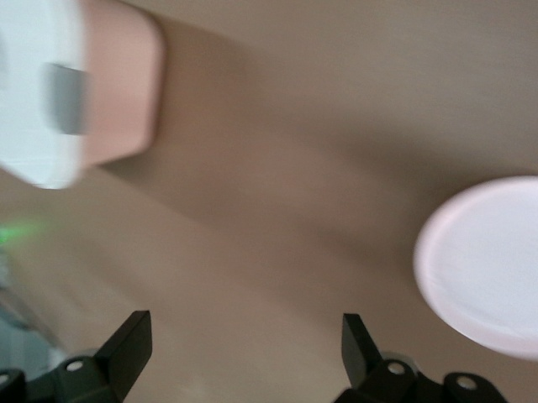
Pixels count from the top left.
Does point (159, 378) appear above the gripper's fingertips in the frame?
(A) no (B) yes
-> A
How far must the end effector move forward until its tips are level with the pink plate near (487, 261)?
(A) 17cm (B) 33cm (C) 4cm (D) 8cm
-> A
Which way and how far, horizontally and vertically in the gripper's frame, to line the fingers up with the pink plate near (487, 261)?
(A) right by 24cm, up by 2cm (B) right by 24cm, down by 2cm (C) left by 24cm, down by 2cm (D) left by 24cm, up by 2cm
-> B
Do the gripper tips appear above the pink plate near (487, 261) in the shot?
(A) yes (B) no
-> B
